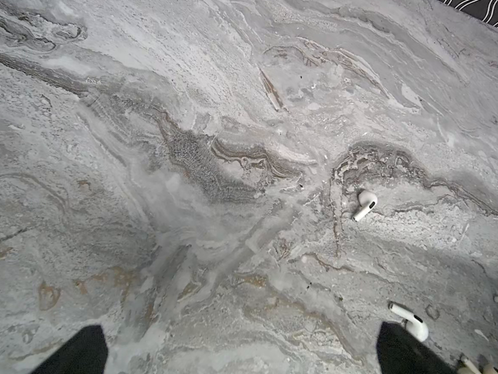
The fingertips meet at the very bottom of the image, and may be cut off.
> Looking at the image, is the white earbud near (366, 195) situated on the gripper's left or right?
right
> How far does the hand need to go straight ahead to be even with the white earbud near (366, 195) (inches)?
approximately 6.7 inches
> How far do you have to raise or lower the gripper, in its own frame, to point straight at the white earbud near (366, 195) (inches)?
down: 1.8 inches
